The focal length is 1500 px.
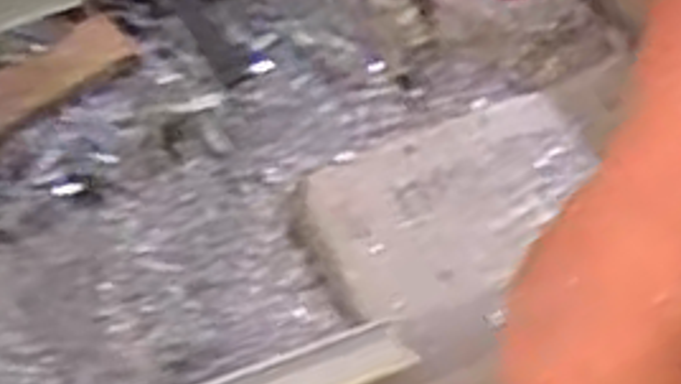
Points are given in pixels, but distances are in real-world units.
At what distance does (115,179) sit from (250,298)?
7.5cm

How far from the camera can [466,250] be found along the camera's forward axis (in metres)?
0.595

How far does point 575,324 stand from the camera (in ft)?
1.395

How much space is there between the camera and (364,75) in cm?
64.2

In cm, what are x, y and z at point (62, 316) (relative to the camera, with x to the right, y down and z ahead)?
(-10.7, 4.8, 57.2)

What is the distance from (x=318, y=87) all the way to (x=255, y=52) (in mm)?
31

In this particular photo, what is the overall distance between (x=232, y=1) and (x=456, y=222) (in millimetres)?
137

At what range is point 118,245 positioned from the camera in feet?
1.938

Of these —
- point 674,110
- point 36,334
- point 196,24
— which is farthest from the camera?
point 196,24

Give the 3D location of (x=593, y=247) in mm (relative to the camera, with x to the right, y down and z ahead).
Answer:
(70, 16, 425)

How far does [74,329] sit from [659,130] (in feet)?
0.836

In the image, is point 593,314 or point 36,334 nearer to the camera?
point 593,314

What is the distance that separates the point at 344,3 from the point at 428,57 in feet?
0.145

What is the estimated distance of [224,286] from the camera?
0.590 meters

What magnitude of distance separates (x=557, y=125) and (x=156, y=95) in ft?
0.546

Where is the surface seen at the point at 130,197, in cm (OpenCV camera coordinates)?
(-8.5, 0.2, 60.2)

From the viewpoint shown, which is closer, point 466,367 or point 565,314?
point 565,314

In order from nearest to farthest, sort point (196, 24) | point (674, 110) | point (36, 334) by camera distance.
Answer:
point (674, 110), point (36, 334), point (196, 24)

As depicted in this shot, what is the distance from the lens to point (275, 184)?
0.612 m

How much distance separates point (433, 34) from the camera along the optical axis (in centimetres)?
65.8

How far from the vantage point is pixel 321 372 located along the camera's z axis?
0.539 m

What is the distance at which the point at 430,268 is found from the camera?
23.28 inches

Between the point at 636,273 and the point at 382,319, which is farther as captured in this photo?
the point at 382,319
